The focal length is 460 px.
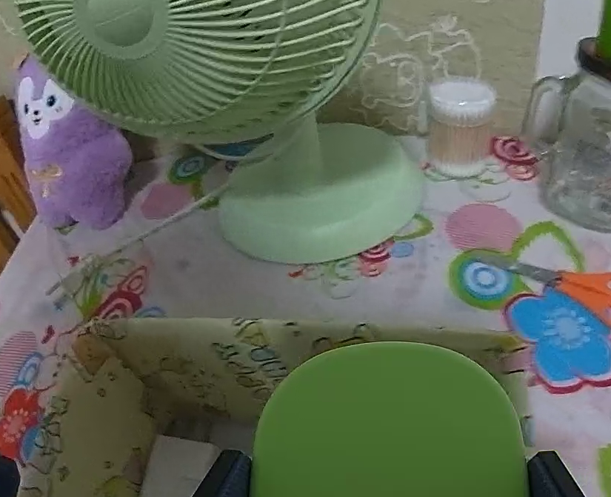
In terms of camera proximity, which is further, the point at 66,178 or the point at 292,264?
the point at 66,178

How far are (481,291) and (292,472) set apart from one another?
0.22 metres

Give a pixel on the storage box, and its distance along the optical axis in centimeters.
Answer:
(112, 395), 20.4 centimeters

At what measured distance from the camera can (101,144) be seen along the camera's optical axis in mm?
393

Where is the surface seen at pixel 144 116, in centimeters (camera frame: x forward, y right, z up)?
(23.6, -9.0, 7.5)

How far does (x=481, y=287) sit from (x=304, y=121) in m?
0.17

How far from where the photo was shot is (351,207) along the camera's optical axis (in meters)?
0.34

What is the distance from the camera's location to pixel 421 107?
1.403 ft

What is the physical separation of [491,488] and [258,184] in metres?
0.32

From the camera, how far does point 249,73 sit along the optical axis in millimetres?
197

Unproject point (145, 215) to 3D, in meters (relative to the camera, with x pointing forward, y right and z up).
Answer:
(0.426, -0.156, 0.037)

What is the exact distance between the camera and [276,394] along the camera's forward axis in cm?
12.1

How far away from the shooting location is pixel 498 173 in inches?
14.75

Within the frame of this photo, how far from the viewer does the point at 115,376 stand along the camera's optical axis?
20.7 cm

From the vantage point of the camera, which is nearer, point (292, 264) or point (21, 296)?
point (292, 264)

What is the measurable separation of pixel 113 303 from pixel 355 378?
289 millimetres

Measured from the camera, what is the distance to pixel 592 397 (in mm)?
218

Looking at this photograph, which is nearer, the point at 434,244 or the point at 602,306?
the point at 602,306
